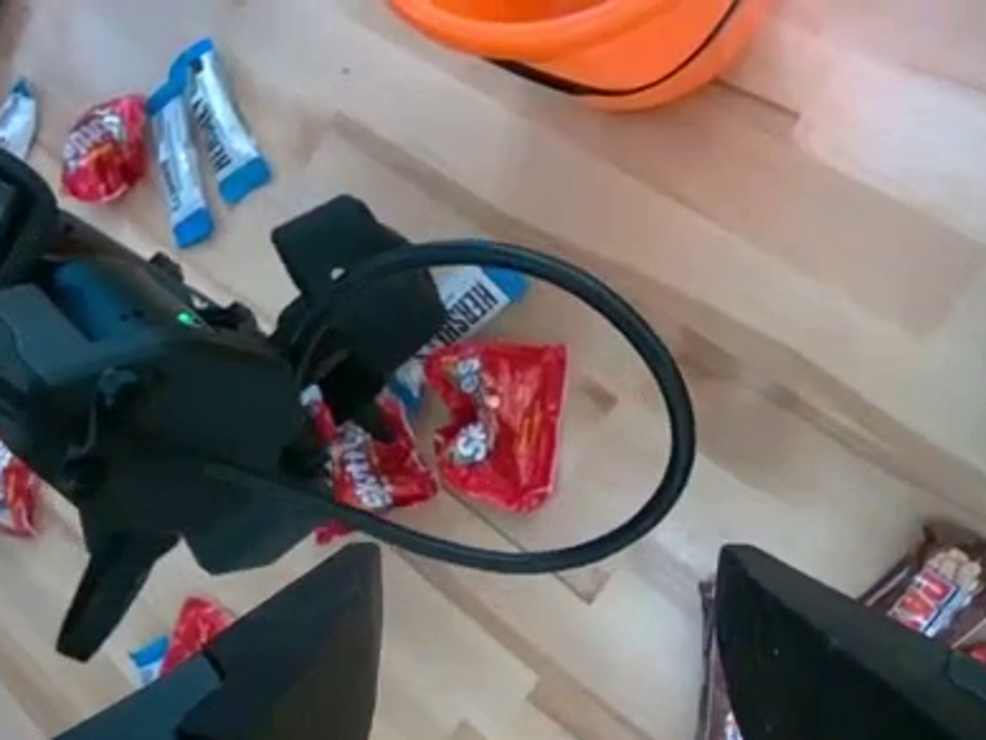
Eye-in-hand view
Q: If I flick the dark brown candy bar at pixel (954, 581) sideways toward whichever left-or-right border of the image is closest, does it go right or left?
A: right
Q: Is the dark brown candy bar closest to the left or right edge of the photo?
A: right
